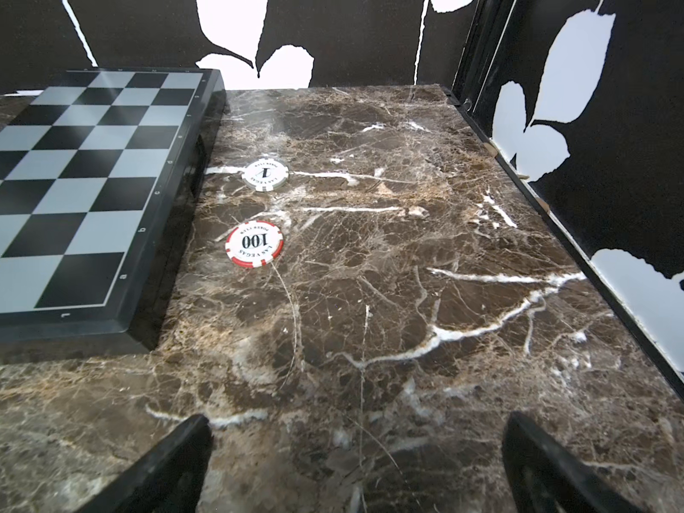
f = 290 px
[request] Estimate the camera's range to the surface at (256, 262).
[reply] Somewhere near 198 millimetres.
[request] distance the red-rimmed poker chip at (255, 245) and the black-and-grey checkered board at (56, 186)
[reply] Approximately 126 millimetres.
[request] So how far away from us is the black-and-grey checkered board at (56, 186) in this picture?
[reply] Depth: 190 millimetres.
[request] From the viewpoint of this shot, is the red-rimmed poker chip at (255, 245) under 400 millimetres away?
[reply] yes
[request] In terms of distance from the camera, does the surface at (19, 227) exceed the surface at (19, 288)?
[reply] yes
